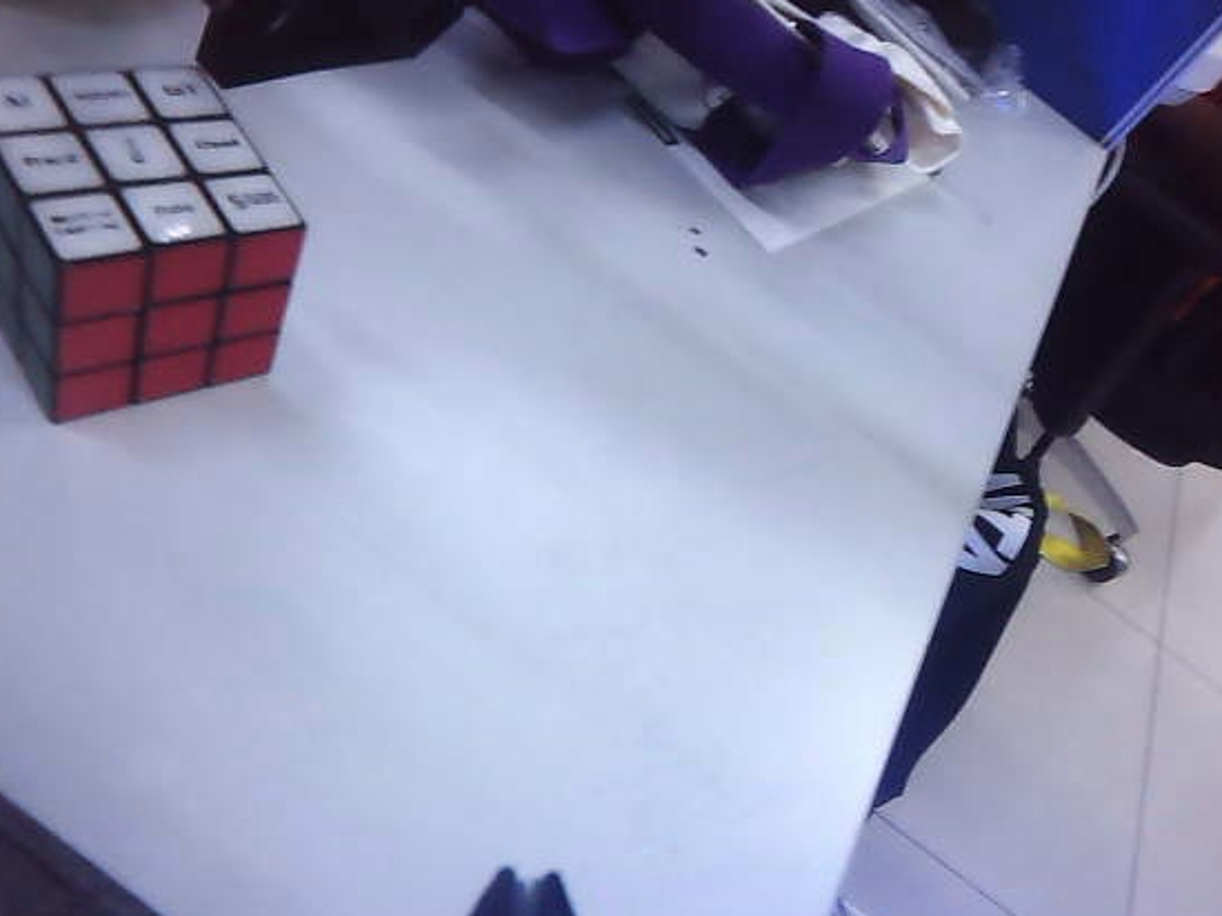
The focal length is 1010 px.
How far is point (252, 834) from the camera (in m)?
0.214
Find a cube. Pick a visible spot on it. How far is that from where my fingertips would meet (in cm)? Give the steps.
Where the fingertips would meet: at (526, 887), depth ≈ 9.5 cm
Cube: at (134, 236), depth ≈ 21.6 cm
Ahead = object depth − fingertip depth = 21.6 − 9.5 = 12.1 cm
Right of the fingertips ≈ -9.5 cm
Down from the fingertips ≈ -9.0 cm
Distance = √(ahead² + right² + down²) = √(12.1² + (-9.5)² + (-9.0)²) = 17.8 cm
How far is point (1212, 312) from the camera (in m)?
1.180
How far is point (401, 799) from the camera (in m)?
0.231
